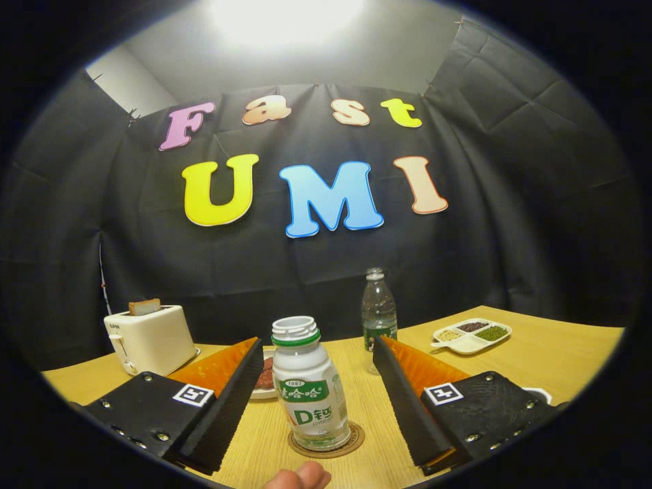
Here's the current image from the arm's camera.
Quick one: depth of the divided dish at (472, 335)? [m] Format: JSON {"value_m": 0.372}
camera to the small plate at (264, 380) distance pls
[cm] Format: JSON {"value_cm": 29.9}
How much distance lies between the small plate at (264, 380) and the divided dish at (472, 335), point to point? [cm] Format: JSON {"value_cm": 43.4}
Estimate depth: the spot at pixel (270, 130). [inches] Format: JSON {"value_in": 32.2}
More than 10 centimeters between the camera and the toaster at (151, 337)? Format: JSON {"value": true}
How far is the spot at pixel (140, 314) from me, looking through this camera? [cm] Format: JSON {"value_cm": 32.5}
